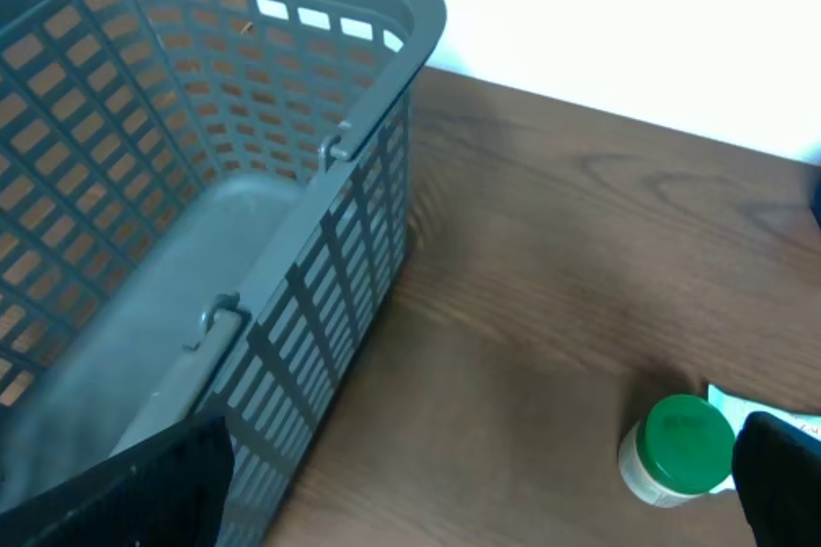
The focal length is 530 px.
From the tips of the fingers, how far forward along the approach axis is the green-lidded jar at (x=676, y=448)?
0.204 m.
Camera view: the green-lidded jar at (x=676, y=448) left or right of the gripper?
Right.
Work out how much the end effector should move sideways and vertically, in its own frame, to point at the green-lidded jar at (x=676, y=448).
Right 0.140 m, then down 0.216 m.
